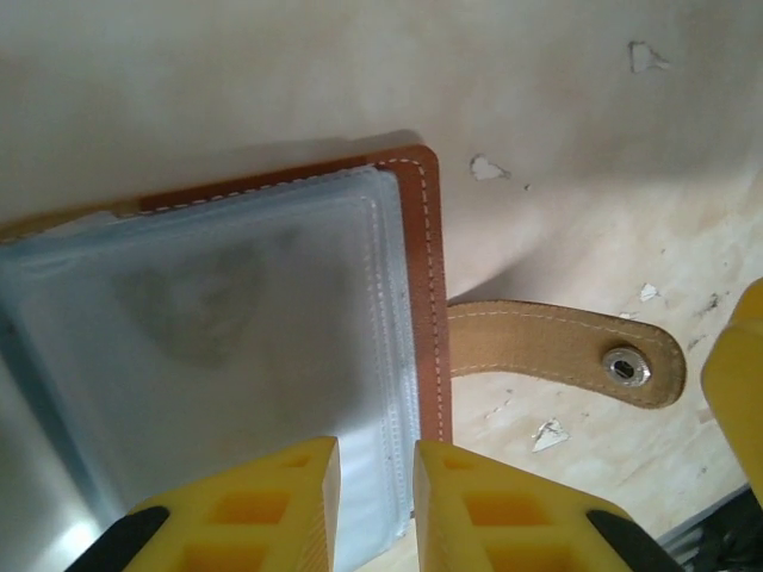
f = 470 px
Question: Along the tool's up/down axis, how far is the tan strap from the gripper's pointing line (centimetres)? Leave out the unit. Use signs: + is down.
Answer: -1

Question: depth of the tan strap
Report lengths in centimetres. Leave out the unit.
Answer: 12

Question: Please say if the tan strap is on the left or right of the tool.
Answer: right

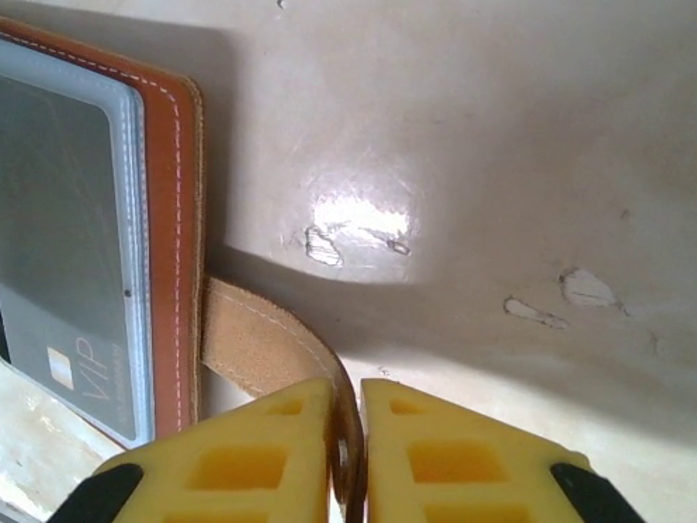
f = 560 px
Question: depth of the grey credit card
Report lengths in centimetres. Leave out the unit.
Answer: 12

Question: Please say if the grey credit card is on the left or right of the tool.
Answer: left

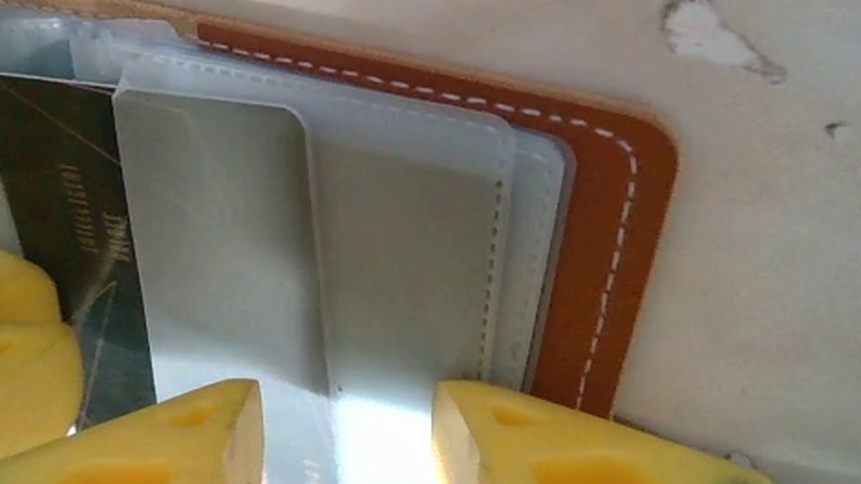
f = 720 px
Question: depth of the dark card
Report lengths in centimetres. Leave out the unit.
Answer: 10

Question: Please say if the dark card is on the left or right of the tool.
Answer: left

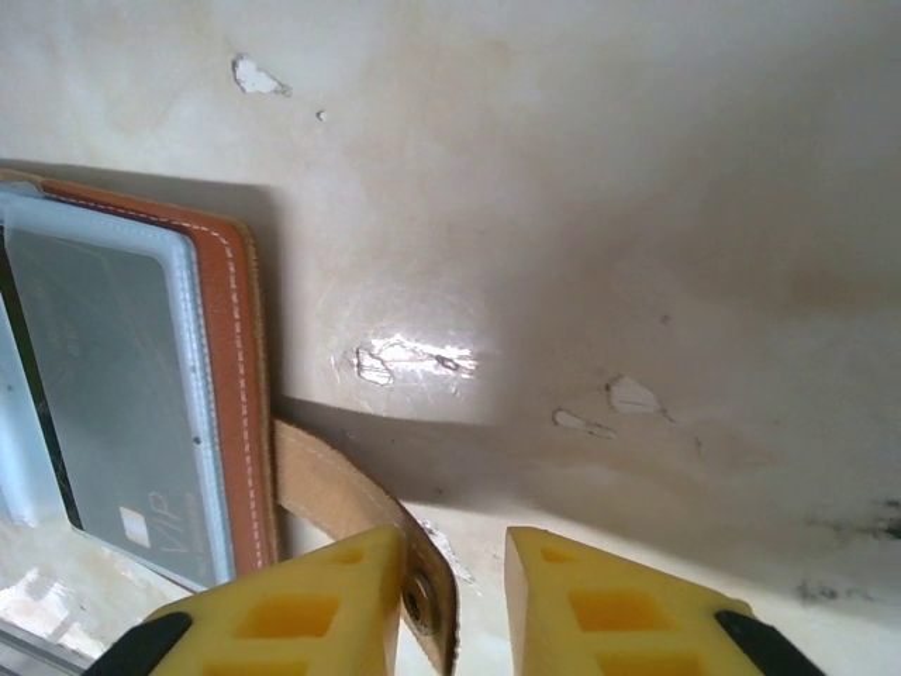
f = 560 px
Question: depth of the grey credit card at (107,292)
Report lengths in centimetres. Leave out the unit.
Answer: 11

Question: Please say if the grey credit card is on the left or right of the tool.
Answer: left

